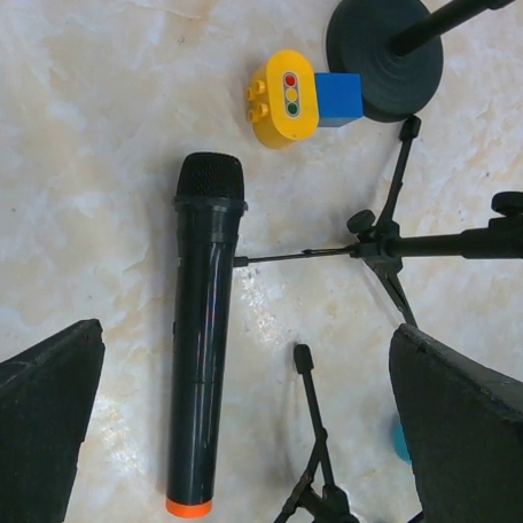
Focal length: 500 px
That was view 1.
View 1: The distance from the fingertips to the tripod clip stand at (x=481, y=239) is 7.8 in.
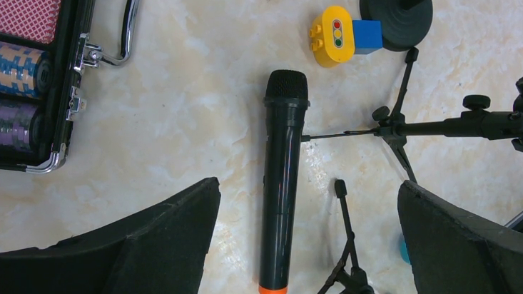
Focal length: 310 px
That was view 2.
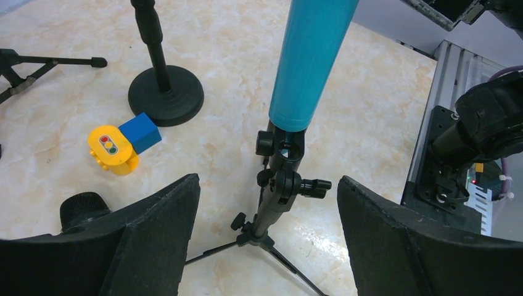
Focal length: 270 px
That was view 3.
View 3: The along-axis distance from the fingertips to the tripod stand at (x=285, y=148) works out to 1.4 in.
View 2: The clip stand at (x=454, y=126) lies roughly 7.7 in from the fingertips.
